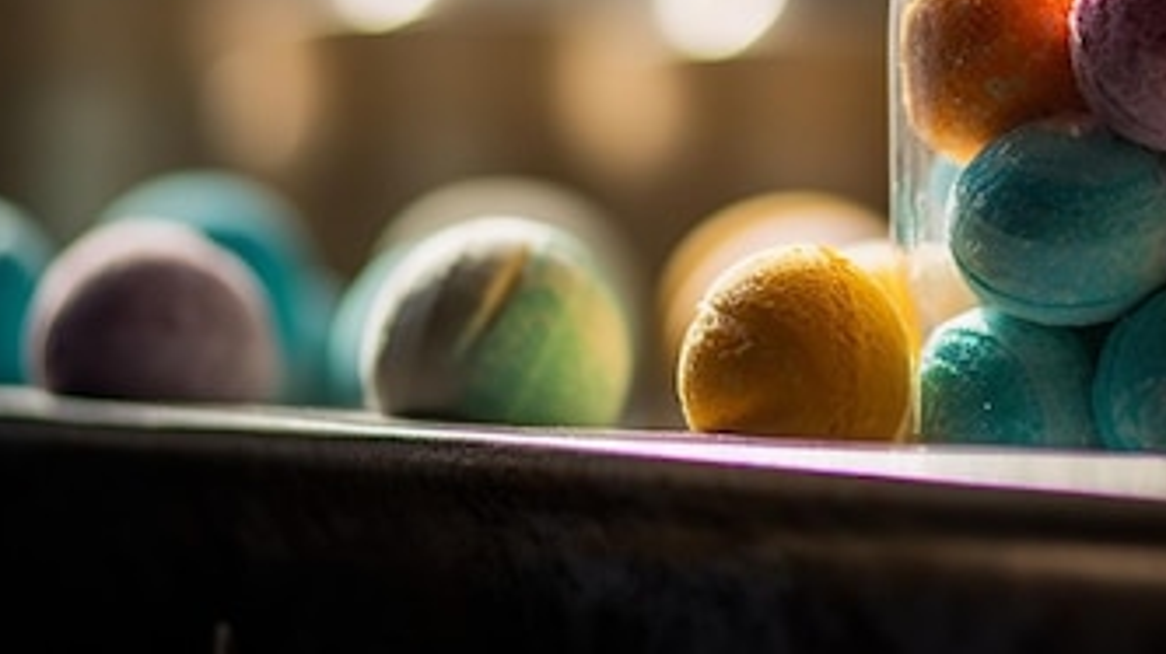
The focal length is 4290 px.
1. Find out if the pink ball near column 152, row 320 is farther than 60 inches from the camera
No.
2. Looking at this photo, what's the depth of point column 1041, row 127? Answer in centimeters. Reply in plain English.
The z-distance from the camera to point column 1041, row 127 is 86.1 centimeters.
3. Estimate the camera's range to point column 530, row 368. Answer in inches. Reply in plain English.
Relative to the camera, point column 530, row 368 sits at a depth of 37.2 inches.
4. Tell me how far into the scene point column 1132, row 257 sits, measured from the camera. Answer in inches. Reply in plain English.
In camera coordinates, point column 1132, row 257 has a depth of 33.2 inches.
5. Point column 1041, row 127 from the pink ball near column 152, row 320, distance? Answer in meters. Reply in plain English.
distance from point column 1041, row 127 to the pink ball near column 152, row 320 is roughly 0.248 meters
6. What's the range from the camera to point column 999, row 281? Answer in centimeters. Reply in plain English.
The depth of point column 999, row 281 is 85.6 centimeters.
